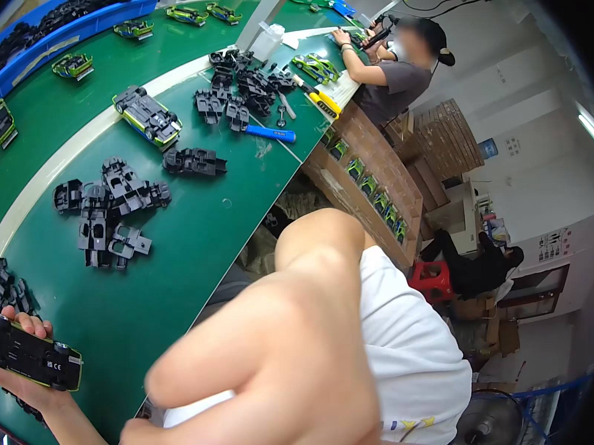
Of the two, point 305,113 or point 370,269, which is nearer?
point 370,269

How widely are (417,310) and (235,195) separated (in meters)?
0.301

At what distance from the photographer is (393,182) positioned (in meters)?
0.934

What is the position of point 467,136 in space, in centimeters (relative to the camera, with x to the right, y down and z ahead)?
(162.5, -81.3, 158.3)

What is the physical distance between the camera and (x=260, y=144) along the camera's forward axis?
0.412 m

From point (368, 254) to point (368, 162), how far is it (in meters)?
0.715

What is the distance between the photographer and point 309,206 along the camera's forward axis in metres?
0.794

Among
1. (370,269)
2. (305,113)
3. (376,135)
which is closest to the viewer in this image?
(370,269)

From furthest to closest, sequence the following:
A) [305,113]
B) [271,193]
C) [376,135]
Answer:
[376,135], [305,113], [271,193]

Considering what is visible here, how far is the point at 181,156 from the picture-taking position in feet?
0.963

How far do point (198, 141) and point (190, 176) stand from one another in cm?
7.3

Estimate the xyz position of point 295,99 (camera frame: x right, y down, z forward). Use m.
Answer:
(0.002, -0.310, 0.514)

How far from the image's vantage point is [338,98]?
633mm

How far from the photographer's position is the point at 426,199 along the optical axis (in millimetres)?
2278

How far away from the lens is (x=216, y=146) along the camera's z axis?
0.356m

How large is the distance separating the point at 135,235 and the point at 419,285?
217.3 cm

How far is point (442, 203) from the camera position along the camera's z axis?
2195mm

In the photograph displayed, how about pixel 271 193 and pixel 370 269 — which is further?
pixel 271 193

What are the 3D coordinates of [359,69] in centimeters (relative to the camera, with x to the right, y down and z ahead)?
(26.1, -59.8, 72.5)

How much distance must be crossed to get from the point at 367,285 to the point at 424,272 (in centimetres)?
232.8

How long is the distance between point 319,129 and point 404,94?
2.003 ft

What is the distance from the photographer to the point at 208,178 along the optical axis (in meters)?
0.333
